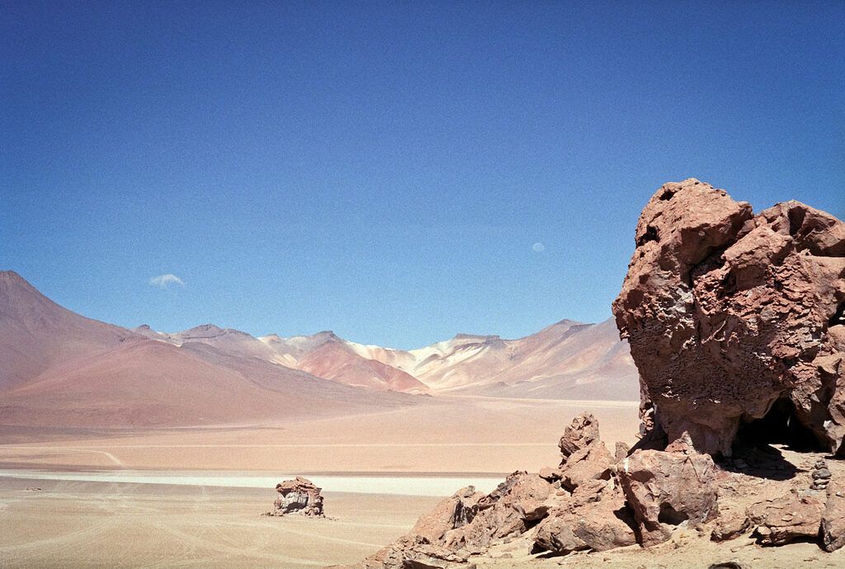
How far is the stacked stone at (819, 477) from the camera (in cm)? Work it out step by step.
Edges: (820, 459), (820, 490)
Actual span: about 33.6 cm
Span in pixels = 490 - 459 = 31 px
Focal length: about 770 px
Depth = focal length * actual span / span in pixels = 770 * 33.6 / 31 = 834.6 cm
